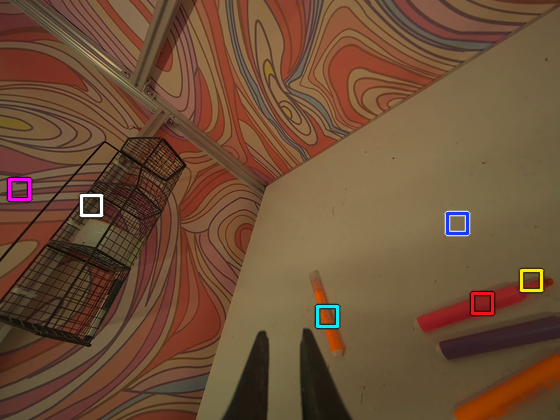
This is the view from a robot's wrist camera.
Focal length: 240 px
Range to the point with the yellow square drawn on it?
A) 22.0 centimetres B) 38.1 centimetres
A) 22.0 centimetres
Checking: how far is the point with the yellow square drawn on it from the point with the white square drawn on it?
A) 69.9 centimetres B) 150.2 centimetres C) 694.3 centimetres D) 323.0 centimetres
A) 69.9 centimetres
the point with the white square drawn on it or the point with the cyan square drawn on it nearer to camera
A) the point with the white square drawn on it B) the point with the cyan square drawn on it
B) the point with the cyan square drawn on it
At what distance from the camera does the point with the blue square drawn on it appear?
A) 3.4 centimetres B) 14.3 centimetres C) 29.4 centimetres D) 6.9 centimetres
C) 29.4 centimetres
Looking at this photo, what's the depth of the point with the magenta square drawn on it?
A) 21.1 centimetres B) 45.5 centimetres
B) 45.5 centimetres
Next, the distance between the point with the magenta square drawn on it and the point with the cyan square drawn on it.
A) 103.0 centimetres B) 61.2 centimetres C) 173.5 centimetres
B) 61.2 centimetres
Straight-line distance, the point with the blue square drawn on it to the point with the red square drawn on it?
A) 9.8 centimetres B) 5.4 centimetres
A) 9.8 centimetres
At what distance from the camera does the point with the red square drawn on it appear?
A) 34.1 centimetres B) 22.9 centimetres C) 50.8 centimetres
B) 22.9 centimetres
